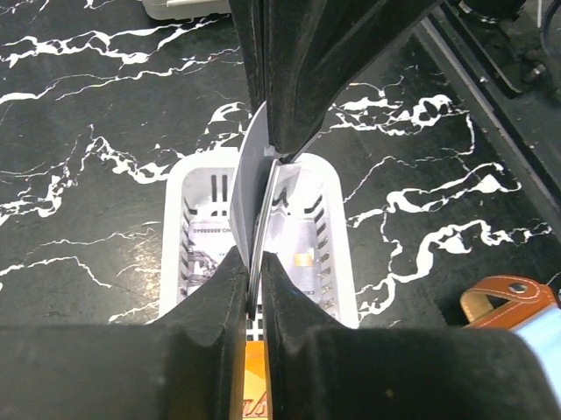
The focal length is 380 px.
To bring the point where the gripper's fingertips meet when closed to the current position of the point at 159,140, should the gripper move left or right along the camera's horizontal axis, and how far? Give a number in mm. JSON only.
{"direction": "left", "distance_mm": 80}

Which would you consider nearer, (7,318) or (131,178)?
(7,318)

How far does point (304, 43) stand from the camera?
90 mm

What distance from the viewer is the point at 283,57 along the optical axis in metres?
0.10

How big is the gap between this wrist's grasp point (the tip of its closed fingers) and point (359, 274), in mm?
135

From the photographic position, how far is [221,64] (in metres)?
0.31

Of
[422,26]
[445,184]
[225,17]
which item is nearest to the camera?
[445,184]

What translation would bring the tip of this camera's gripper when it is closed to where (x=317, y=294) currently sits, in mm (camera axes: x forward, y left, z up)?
(96, -34, -35)

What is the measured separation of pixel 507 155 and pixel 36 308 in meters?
0.37

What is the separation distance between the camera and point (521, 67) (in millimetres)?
345

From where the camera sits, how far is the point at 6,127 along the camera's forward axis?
0.27 metres

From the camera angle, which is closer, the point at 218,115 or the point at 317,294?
the point at 317,294

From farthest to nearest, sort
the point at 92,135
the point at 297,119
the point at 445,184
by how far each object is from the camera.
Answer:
the point at 445,184 → the point at 92,135 → the point at 297,119

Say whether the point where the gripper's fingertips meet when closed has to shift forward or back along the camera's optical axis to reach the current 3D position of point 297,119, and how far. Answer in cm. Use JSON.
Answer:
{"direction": "back", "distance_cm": 2.9}

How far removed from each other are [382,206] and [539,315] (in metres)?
0.12

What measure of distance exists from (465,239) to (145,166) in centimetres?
24.1

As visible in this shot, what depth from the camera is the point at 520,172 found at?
0.32m

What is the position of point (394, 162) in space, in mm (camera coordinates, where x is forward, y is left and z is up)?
(301, -89, 37)

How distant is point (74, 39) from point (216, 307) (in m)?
0.31

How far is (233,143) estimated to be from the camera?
0.29 metres

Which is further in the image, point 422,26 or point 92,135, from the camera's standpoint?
point 422,26

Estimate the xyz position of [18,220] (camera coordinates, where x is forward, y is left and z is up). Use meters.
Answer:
(0.246, 0.178, -0.007)

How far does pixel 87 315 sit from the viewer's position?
23.1 cm

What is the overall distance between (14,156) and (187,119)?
127 mm

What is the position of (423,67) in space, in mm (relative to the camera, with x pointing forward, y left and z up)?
(340, -126, 125)

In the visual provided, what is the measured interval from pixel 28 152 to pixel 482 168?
34.7 centimetres

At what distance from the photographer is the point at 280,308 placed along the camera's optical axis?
88mm
